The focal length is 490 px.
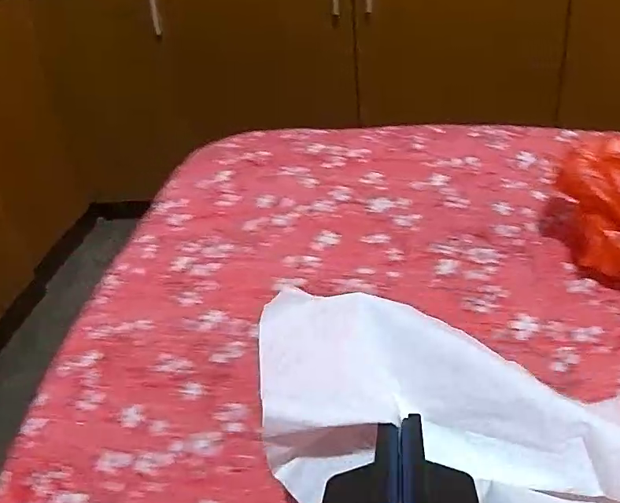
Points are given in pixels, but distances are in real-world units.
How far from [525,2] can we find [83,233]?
1.176 meters

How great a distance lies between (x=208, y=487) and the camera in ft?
0.468

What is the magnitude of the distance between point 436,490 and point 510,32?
84.6cm

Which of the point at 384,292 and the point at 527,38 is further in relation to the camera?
the point at 527,38

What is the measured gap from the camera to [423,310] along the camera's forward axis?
0.191 metres

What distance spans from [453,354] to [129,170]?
1156 millimetres

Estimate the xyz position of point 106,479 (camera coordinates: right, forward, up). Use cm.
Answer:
(-7.6, 14.9, -7.7)

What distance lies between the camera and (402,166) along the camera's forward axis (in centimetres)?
27.9

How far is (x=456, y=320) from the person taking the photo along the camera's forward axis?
7.24 inches

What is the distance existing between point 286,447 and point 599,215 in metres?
0.158

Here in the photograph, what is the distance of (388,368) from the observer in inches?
5.10

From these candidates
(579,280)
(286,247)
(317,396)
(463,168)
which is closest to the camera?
(317,396)

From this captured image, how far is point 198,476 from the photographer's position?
0.146m

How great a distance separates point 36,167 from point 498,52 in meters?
1.031

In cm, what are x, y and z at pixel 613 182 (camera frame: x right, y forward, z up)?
(12.6, 17.6, 3.3)

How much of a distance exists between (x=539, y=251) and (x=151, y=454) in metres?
0.188

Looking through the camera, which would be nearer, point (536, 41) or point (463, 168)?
point (463, 168)

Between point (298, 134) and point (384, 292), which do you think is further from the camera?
point (298, 134)

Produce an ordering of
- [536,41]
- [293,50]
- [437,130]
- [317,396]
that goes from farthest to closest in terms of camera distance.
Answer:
[293,50] > [536,41] > [437,130] > [317,396]

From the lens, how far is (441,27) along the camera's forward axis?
2.524ft

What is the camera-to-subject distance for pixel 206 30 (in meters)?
0.881

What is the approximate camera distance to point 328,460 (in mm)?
128

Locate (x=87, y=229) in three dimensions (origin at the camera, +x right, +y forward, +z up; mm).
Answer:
(-624, 1255, 76)
